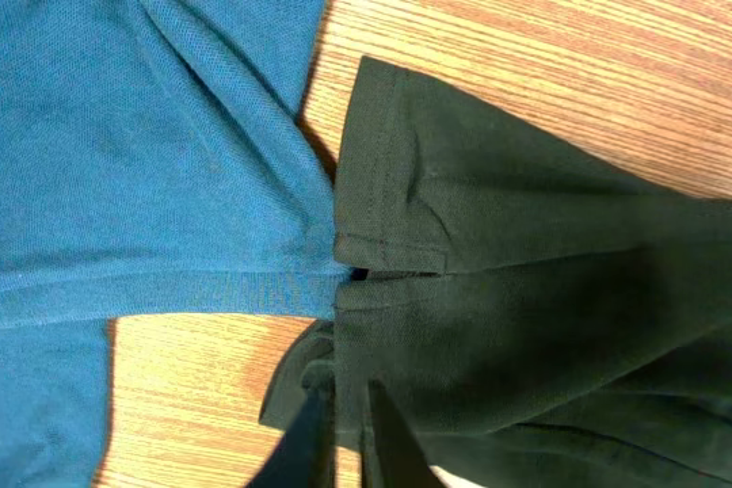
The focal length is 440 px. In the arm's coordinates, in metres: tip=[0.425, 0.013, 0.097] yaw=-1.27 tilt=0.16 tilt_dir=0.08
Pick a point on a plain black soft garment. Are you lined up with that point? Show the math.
Plain black soft garment: at (560, 319)
Spot straight below the gripper: (341, 266)
Gap right in the picture ~ 0.096 m
Gap up in the picture ~ -0.027 m
Picture right, in the arm's axes = (cos(yaw), sin(yaw)) = (cos(-1.27), sin(-1.27)) = (0.296, -0.955)
Picture up, in the arm's axes = (-sin(yaw), cos(yaw)) = (0.955, 0.296)
Move = gap right * picture right + gap up * picture up = 0.096 * (0.296, -0.955) + (-0.027) * (0.955, 0.296) = (0.003, -0.100) m
New position = tip + move = (0.425, 0.013) + (0.003, -0.100) = (0.428, -0.087) m
Distance to move = sqrt(0.003**2 + (-0.100)**2) = 0.100 m
Lined up (within 0.02 m)? 0.100 >= 0.02, so no
